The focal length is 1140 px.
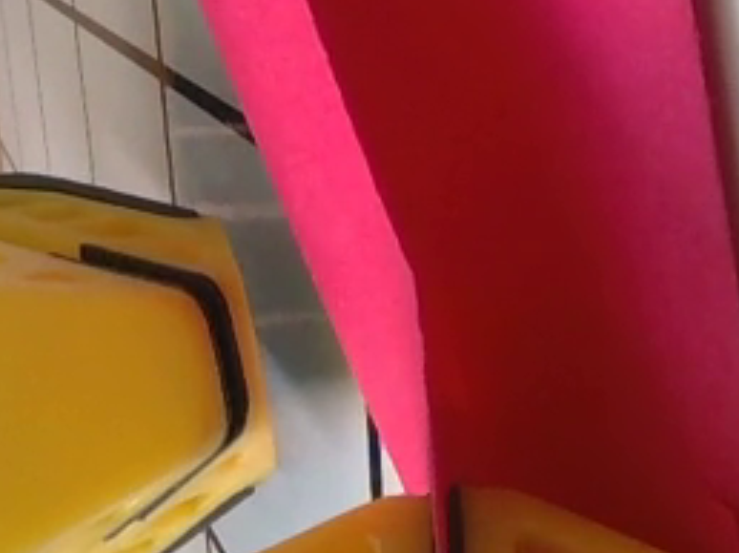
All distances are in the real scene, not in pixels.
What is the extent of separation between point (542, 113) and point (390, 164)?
0.025 m

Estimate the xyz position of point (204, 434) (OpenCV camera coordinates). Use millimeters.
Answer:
(-15, 14, 106)

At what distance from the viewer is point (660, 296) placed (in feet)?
0.264

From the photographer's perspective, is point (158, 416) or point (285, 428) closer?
point (158, 416)

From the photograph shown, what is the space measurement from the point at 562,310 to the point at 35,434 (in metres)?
0.046

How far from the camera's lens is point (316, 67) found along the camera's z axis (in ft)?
0.379

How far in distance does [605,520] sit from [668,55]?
1.54 inches

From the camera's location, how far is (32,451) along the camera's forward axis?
0.101 meters

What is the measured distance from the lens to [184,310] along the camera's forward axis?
106 mm

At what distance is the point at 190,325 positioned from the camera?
0.106m

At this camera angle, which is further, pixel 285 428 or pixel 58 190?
pixel 285 428

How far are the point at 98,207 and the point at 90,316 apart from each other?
1.95 inches

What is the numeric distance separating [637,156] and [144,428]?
51 mm

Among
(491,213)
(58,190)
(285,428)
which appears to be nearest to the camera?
(491,213)

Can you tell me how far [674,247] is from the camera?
0.078 meters

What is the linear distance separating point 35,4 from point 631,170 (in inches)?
13.48

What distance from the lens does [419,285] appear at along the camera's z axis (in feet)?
0.362

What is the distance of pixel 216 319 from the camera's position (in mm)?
112

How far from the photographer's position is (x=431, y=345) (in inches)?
4.33

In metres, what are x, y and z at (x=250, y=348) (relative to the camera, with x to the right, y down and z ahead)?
(-0.012, 0.007, 0.119)

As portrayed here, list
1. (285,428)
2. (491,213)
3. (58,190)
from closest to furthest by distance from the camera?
(491,213), (58,190), (285,428)

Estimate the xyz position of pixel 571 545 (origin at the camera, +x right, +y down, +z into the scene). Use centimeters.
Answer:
(1.4, 1.9, 8.1)
